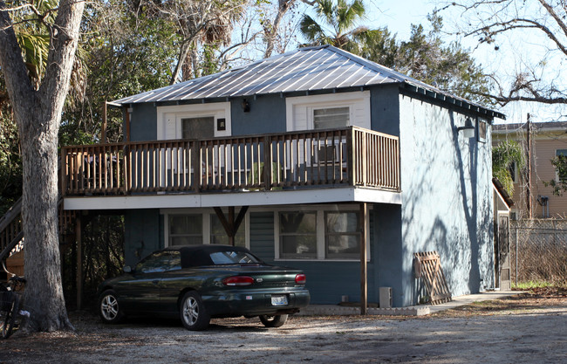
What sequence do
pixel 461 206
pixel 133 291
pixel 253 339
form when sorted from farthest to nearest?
pixel 461 206, pixel 133 291, pixel 253 339

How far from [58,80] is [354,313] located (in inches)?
286

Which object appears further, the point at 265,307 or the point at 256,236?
the point at 256,236

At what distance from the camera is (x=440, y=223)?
18.7 meters

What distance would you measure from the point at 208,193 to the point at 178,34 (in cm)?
1217

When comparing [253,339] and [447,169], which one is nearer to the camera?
[253,339]

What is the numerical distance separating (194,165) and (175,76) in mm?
9938

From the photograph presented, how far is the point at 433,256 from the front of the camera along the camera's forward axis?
17906 mm

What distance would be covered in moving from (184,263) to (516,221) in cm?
1463

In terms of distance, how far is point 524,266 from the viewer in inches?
896

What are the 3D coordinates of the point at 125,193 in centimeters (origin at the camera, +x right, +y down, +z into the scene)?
(-342, 25, 1650)

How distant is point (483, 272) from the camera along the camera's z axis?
21.2 meters

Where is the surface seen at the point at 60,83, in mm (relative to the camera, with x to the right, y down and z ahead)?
(-3833, -1695, 13125)

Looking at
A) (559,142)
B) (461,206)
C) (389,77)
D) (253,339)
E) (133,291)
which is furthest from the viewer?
(559,142)

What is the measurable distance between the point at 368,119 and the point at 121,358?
342 inches

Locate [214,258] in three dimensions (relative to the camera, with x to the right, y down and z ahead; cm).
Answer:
(-121, 134, 1334)

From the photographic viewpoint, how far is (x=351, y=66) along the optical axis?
722 inches

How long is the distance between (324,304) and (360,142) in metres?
4.21

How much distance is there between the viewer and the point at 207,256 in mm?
13359

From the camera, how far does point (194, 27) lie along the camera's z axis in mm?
25734

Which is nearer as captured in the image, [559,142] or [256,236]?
[256,236]

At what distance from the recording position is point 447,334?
11758 mm

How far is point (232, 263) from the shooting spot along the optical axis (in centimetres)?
1337
